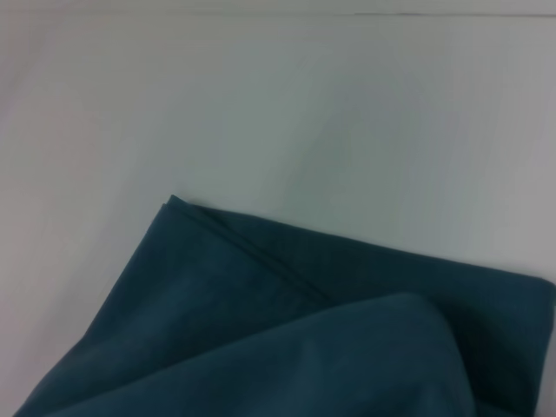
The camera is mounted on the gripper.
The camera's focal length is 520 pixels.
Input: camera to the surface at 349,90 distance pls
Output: Somewhere near 34.3 cm.
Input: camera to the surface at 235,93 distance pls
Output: Somewhere near 38.4 cm.
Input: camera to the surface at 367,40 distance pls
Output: Somewhere near 35.8 cm.
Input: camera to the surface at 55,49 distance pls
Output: Somewhere near 51.2 cm.
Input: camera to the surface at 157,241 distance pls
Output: Somewhere near 34.0 cm.
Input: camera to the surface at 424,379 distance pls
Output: Somewhere near 22.0 cm.
